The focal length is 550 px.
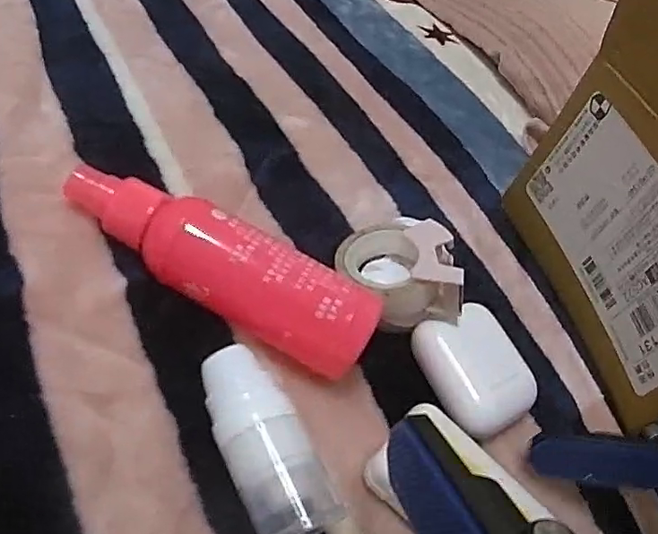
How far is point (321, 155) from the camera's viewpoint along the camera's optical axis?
0.27 m

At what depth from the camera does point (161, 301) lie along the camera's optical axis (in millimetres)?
178

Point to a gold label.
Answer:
(376, 468)

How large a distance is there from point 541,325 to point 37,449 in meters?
0.23

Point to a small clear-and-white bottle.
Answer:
(268, 459)

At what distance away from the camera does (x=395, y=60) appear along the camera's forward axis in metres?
0.39

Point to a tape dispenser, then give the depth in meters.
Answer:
(404, 271), 0.208 meters

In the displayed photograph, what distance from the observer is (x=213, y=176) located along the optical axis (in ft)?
0.75

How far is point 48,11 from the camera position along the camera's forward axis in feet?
0.89

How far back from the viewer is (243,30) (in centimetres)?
33.1

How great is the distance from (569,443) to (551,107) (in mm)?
293

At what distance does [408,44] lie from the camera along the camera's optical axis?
416mm

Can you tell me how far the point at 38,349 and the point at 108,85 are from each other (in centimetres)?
14.9

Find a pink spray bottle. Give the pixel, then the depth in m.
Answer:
(233, 271), 0.172 m

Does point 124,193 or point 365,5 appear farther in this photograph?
point 365,5

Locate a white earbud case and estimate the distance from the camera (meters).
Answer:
(470,374), 0.195 meters

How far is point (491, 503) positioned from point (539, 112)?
38.3cm

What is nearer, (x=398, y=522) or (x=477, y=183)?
(x=398, y=522)

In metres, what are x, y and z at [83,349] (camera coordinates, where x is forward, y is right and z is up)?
(0.154, -0.074, -0.026)

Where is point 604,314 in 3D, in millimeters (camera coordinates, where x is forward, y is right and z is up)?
(255, 143, -23)

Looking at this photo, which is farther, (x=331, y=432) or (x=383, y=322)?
(x=383, y=322)

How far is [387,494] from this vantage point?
6.44 inches
